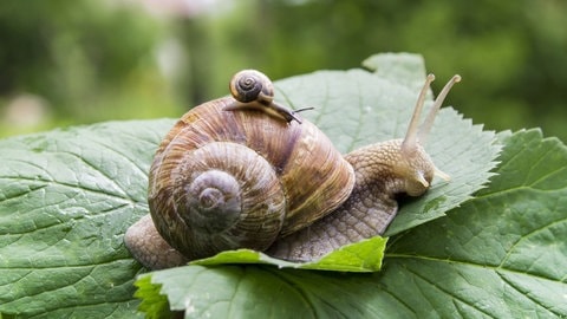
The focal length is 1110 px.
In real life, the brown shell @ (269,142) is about 41 mm long.
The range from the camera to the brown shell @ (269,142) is 225 mm.
